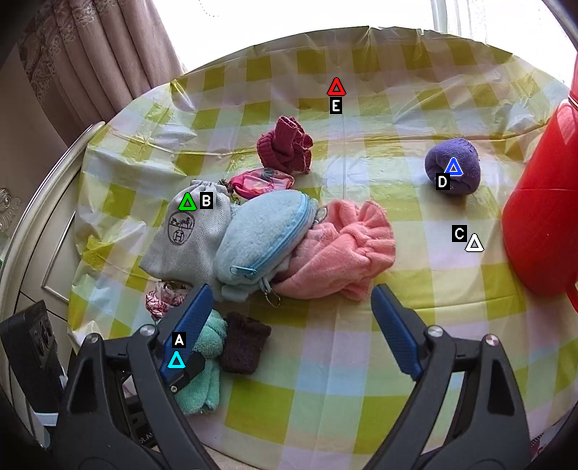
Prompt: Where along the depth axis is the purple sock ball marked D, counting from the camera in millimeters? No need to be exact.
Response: 181mm.

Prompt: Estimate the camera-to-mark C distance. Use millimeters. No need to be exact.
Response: 169mm.

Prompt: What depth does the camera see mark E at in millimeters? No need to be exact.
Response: 359mm.

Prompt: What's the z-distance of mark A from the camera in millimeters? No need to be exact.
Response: 62mm.

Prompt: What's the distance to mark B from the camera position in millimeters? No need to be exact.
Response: 198mm.

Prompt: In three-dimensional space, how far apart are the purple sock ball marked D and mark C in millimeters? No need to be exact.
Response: 82mm.

